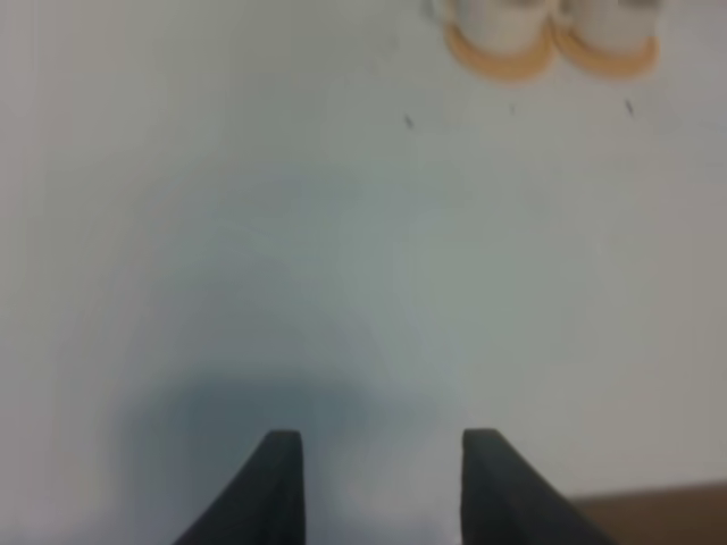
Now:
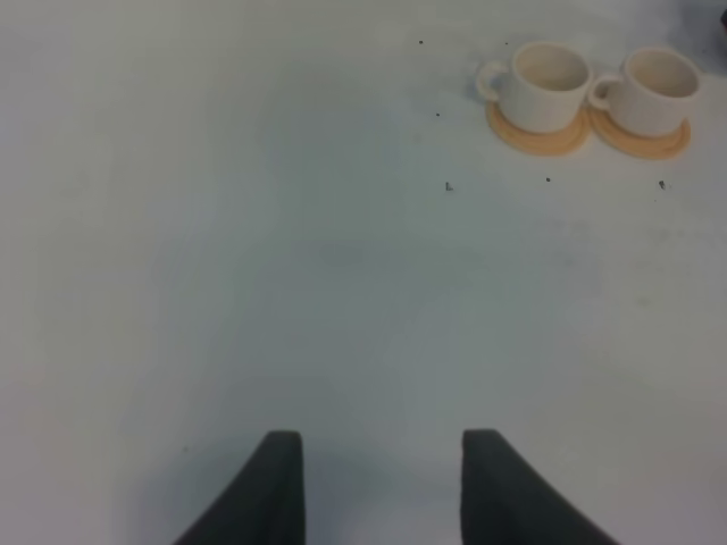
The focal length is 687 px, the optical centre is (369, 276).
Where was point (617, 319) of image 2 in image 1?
[586, 252]
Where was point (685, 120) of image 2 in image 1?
[652, 35]
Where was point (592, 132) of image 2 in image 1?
[557, 52]
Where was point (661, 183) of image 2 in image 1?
[629, 104]
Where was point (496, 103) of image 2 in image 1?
[455, 24]
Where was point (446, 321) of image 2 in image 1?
[412, 265]
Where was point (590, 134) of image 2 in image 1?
[555, 55]
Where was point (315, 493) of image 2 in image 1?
hidden
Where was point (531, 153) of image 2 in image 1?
[493, 78]
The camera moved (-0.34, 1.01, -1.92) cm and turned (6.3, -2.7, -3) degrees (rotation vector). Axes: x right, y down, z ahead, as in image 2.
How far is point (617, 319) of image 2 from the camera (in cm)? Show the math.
Same point in image 1: (586, 252)
Lens distortion: small
Without the rotation = (586, 252) rotated by (-6.3, 2.7, 3) degrees = (622, 340)
Parallax in y = 340 - 319 = 21 px
Pixels from centre = 340 - 276 = 64 px
Depth = (focal length · move down - pixels from centre · move ahead) / parallax = (687 · 1.01 - 64 · (-1.92)) / 21 = (693.87 - (-122.88)) / 21 = 816.75 / 21 = 38.9 cm
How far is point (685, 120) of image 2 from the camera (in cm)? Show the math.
Same point in image 1: (652, 35)
Lens distortion: small
Without the rotation = (652, 35) rotated by (-6.3, 2.7, 3) degrees = (691, 129)
Parallax in y = 129 - 120 = 9 px, too small to triangulate
Depth ≈ 48.9 cm
